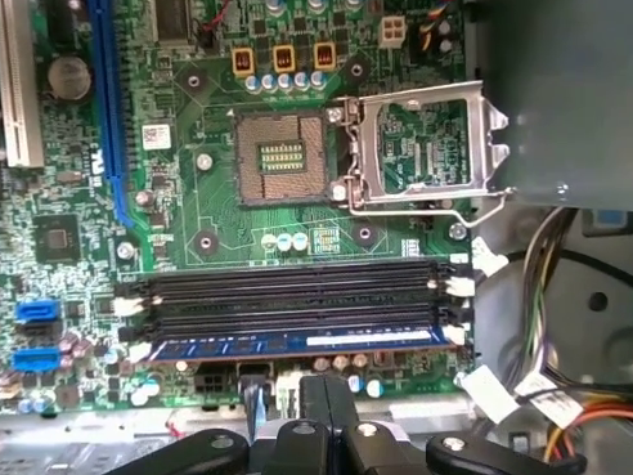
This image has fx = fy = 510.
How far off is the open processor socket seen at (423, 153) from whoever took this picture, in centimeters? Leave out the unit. 23.9
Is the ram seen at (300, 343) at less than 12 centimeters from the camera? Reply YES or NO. NO
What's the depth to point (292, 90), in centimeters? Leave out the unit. 23.3
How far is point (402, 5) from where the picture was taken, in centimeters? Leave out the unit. 23.1
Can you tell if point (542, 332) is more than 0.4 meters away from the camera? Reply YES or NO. NO
